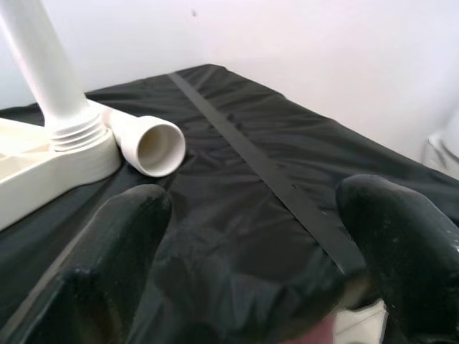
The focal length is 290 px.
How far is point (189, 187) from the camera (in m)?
0.261
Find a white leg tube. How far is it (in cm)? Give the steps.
Position in the image: (74, 125)
Edge pixels: (26, 79), (68, 61)
Size in pixels = √((68 − 26)² + (79 − 61)²) = 46 px
True size ≈ 3.8 cm
Depth = focal length × true size / size in pixels = 290 × 3.8 / 46 = 24.0 cm
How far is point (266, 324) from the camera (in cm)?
15.1
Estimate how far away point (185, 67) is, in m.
0.618
